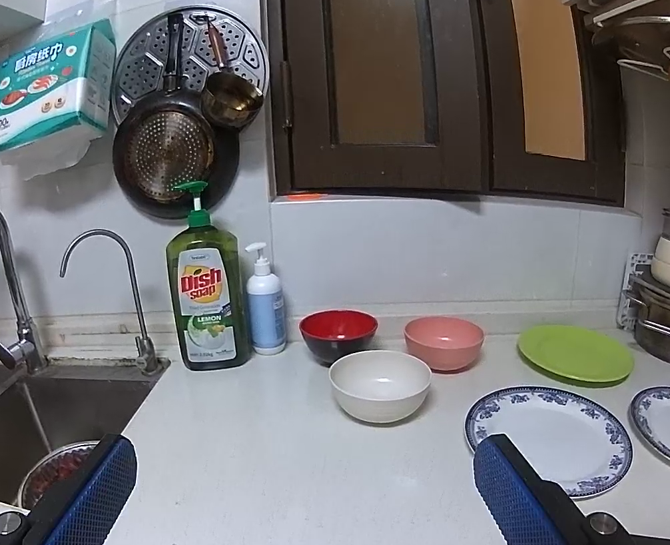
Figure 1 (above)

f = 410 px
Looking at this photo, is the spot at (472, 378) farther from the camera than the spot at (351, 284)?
no
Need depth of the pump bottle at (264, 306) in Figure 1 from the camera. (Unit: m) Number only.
0.642
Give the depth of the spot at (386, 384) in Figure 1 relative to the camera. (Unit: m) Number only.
0.537
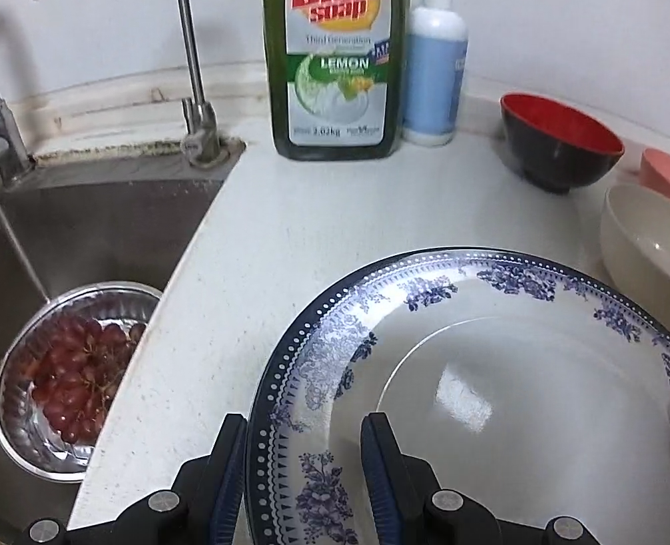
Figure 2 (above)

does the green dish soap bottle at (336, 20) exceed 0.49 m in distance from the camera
no
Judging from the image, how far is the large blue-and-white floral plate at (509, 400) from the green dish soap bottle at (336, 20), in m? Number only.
0.262
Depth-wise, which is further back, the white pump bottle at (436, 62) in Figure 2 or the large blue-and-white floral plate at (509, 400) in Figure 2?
white pump bottle
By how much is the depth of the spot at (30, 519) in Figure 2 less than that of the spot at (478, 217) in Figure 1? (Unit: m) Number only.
0.426
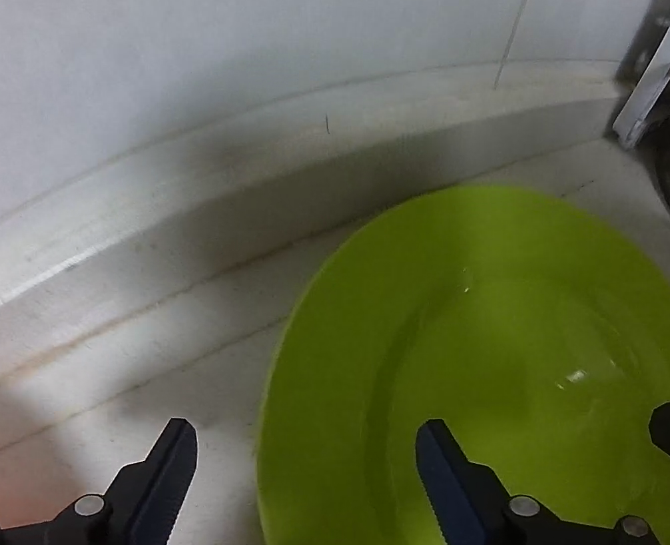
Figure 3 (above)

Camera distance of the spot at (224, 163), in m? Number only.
0.124
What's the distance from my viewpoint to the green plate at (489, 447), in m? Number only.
0.129
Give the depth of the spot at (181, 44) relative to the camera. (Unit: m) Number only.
0.092
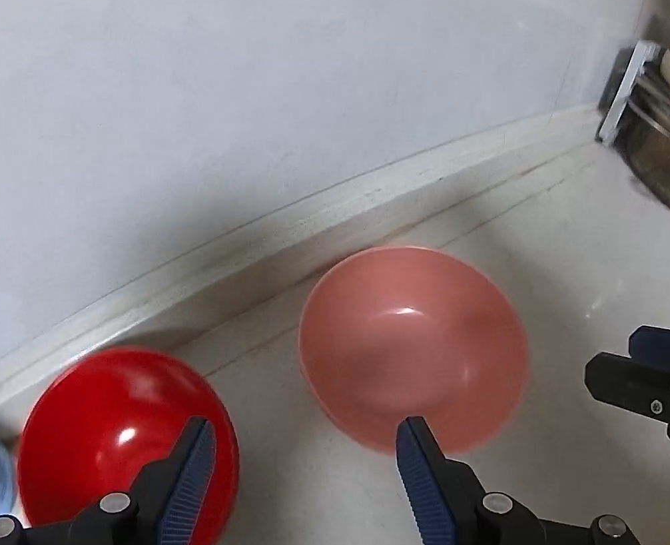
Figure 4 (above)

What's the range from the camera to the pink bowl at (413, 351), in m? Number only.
0.250
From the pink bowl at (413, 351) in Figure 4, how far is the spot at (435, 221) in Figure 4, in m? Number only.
0.131
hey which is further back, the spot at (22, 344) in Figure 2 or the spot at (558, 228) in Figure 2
spot at (22, 344) in Figure 2
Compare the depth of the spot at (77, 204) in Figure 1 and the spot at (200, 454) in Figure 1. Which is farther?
spot at (77, 204) in Figure 1
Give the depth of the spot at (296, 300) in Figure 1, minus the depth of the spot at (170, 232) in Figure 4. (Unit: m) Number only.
0.512
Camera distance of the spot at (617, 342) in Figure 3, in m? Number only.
0.154
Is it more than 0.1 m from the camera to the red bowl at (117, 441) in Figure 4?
yes
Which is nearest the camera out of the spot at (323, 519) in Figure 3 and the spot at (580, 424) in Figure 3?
spot at (323, 519) in Figure 3
